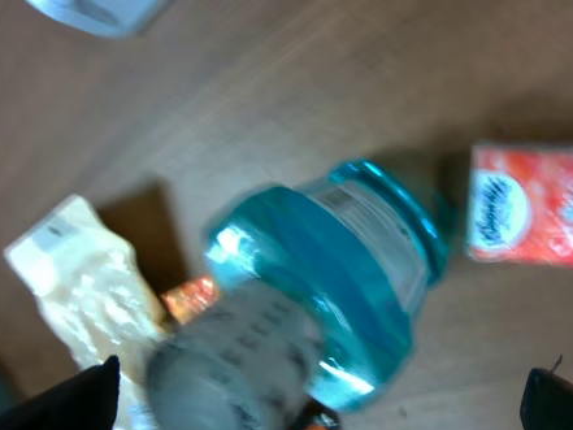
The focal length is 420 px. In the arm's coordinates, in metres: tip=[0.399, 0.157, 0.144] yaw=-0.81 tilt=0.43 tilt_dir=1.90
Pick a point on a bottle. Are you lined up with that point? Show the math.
Bottle: at (337, 240)
Where the gripper would land: (318, 387)
Offset right in the picture ≈ -0.010 m (as if seen from straight overhead; perspective puts the point's pixel right of the landing spot)
Offset up in the picture ≈ 0.022 m
Picture right, in the arm's axes = (cos(yaw), sin(yaw)) = (cos(-0.81), sin(-0.81)) = (0.689, -0.724)
Picture up, in the arm's axes = (-sin(yaw), cos(yaw)) = (0.724, 0.689)
Move = offset right × picture right + offset up × picture up = -0.010 × (0.689, -0.724) + 0.022 × (0.724, 0.689) = (0.009, 0.022) m
New position = tip + move = (0.399, 0.157) + (0.009, 0.022) = (0.408, 0.179) m
Distance to move = √(0.009² + 0.022²) = 0.024 m
Lined up (within 0.02 m)? 0.024 ≥ 0.02, so no
